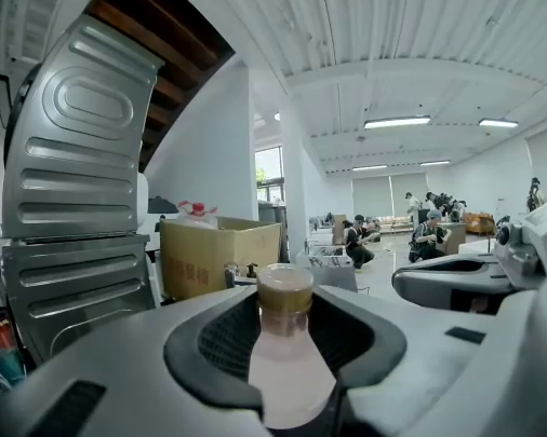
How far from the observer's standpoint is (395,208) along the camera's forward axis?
422.3 cm

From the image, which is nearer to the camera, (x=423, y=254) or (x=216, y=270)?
(x=216, y=270)

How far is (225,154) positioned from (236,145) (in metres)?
0.128

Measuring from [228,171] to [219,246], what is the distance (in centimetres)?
82.5

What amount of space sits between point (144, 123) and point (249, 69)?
131.5 cm

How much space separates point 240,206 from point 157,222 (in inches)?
27.15

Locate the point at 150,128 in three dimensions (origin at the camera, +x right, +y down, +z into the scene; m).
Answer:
(-1.351, -0.950, 1.404)

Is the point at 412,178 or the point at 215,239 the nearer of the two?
the point at 215,239

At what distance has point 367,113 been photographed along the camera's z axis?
229.8 centimetres

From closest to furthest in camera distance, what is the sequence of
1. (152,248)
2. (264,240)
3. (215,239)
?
1. (215,239)
2. (264,240)
3. (152,248)

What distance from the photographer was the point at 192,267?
754mm

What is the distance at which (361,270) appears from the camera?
286.3cm

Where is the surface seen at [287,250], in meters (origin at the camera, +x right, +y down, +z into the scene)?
(0.179, 0.437, 2.167)

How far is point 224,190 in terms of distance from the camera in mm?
1339

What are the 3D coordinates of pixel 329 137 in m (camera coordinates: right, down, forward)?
(1.253, -1.836, 3.309)

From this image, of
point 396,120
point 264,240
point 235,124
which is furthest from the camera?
point 396,120

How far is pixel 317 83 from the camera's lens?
1.535 metres

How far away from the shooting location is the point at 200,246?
72.5cm

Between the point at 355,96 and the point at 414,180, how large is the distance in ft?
12.298

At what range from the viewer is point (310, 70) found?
1498mm

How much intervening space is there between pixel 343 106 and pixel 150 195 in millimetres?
3124

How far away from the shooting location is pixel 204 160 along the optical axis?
1.405 meters

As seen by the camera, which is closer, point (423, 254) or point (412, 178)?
point (423, 254)
